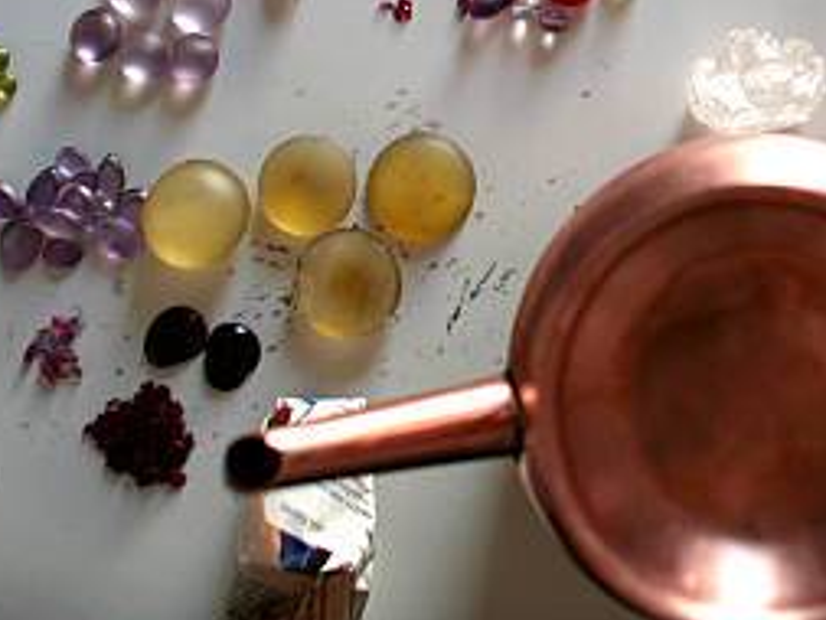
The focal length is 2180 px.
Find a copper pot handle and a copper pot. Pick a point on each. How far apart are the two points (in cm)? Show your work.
Copper pot handle: pixel (383, 438), depth ≈ 55.5 cm
Copper pot: pixel (719, 396), depth ≈ 59.5 cm
Gap across the image ≈ 8.6 cm
Depth gap = 59.5 − 55.5 = 4.0 cm
Distance = √(gap across the image² + depth gap²) = √(8.6² + 4.0²) = 9.5 cm
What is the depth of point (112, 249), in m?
0.684
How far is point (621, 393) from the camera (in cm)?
58.8
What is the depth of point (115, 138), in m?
0.691
